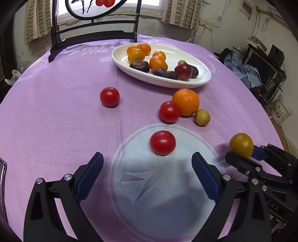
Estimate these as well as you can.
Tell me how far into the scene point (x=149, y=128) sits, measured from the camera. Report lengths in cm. Roughly 15.8 centimeters from the viewpoint.
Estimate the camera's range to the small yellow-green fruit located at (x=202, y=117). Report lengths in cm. Estimated at 16.1 centimeters.
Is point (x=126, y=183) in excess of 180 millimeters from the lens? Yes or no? no
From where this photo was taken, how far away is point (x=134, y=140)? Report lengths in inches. I'd estimate 5.6 inches.
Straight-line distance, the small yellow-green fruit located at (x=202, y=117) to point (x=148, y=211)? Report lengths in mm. Just about 148 millimeters.
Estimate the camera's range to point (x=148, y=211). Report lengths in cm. The depth is 9.4 centimeters.
